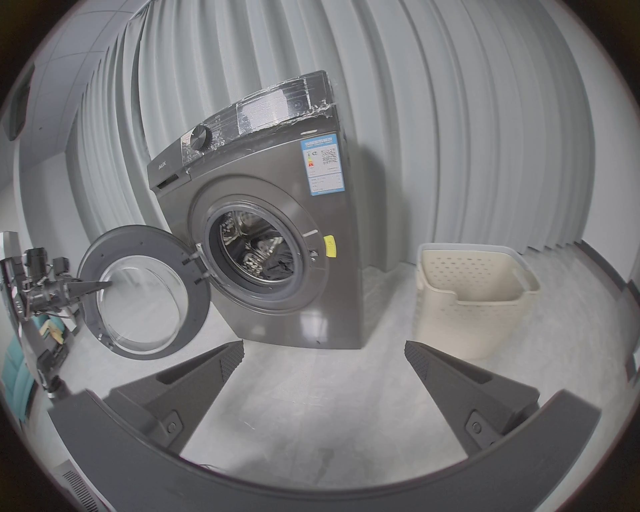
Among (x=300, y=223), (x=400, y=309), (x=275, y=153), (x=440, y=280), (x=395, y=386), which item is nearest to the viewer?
(x=275, y=153)

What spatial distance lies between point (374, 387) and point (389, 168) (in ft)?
3.063

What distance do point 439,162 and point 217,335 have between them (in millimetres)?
1487

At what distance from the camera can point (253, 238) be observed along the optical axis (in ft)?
2.632

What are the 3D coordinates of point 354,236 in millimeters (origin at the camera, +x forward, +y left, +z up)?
(387, -78, 42)

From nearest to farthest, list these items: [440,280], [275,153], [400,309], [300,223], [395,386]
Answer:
[275,153]
[300,223]
[395,386]
[440,280]
[400,309]

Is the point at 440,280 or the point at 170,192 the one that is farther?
the point at 440,280

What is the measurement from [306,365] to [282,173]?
26.63 inches

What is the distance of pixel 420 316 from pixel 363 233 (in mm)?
594

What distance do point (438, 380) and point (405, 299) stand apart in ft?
2.778

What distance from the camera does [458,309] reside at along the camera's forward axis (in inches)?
14.86

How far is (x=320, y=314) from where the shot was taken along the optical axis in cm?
53.5

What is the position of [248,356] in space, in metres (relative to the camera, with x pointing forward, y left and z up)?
(0.690, 0.330, -0.465)

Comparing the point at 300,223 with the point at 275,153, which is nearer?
the point at 275,153

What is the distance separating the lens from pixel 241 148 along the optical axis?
1.012 feet

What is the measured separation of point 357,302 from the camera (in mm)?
482

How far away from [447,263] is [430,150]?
21.61 inches

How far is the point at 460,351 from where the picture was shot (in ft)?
1.477

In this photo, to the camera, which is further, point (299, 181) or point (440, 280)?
point (440, 280)

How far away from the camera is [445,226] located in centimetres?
84.4

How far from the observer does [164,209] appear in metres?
0.438

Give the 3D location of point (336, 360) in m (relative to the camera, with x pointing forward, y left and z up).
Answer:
(0.620, -0.065, -0.416)

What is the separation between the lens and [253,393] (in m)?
0.534
